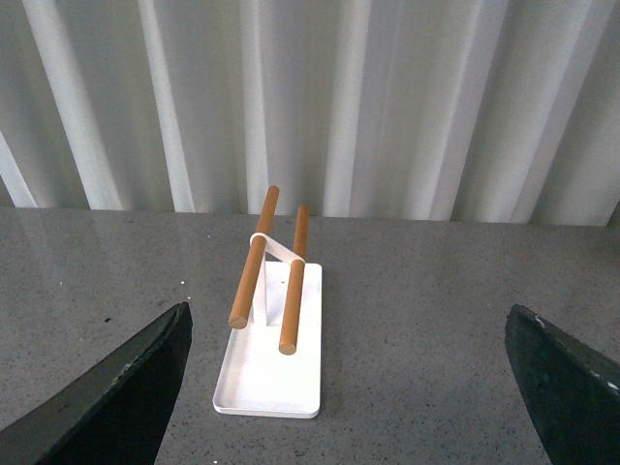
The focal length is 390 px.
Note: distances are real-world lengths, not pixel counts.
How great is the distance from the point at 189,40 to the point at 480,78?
44.7cm

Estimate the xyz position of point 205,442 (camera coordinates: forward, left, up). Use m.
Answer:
(0.356, 0.097, -0.190)

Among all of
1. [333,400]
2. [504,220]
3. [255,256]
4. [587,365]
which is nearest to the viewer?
[587,365]

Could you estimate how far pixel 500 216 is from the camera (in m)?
0.735

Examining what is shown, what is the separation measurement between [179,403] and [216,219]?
1.240 ft

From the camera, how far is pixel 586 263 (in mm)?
636

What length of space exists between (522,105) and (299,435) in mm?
599

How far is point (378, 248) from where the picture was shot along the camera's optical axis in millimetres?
646

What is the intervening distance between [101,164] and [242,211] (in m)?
0.260

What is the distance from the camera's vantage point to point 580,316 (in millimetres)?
526

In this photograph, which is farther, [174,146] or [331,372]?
[174,146]

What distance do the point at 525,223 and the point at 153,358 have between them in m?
0.808

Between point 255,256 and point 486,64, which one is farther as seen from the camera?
point 486,64

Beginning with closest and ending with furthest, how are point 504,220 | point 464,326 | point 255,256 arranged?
1. point 255,256
2. point 464,326
3. point 504,220

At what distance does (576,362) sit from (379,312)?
447mm

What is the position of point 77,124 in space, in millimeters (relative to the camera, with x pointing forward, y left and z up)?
(627, 380, 186)

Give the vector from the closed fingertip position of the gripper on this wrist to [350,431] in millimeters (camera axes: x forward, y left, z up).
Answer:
(270, -30, -166)

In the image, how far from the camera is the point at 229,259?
1.985 feet

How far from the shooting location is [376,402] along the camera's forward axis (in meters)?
0.400

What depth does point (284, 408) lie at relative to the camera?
1.272ft

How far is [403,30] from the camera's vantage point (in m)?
0.570

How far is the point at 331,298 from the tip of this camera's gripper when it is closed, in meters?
0.438

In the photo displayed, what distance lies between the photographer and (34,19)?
0.545 m

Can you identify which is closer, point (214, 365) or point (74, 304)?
point (214, 365)

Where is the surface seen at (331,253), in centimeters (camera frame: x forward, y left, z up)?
(63.0, -3.5, -2.5)

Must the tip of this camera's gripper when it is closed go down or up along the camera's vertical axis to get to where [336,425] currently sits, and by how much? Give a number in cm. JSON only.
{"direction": "down", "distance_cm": 16.2}

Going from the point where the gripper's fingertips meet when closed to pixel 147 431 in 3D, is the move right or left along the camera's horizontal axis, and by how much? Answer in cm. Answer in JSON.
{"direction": "left", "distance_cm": 4.2}
